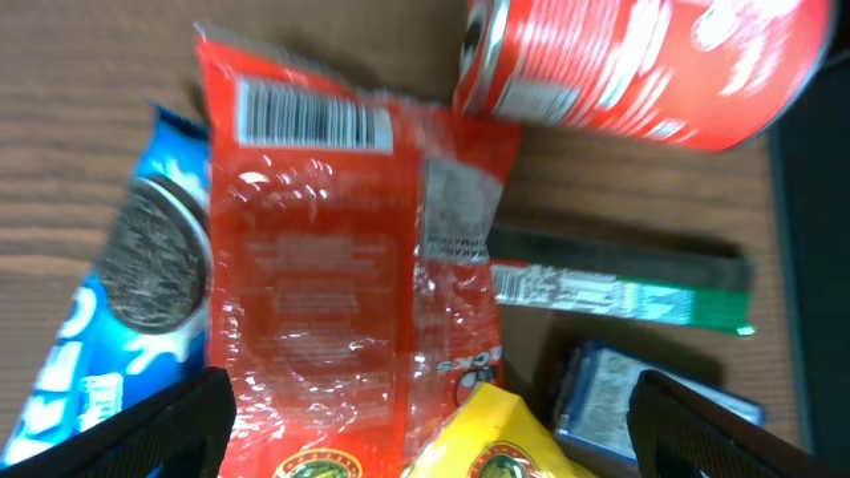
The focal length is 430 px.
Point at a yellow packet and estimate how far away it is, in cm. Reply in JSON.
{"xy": [494, 444], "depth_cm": 15.3}
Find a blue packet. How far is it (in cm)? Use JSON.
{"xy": [130, 337], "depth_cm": 13.1}
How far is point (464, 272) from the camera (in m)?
0.136
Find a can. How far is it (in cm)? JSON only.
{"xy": [674, 72], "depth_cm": 12.9}
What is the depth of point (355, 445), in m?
0.137
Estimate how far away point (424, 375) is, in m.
0.138
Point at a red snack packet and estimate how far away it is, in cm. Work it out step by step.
Pixel: (361, 174)
Opposite edges: (214, 251), (485, 251)
Span in the image = 485 − 214 = 271 px
Real span ≈ 8.1 cm
Distance = focal length × real span / span in the image = 430 × 8.1 / 271 = 12.9 cm
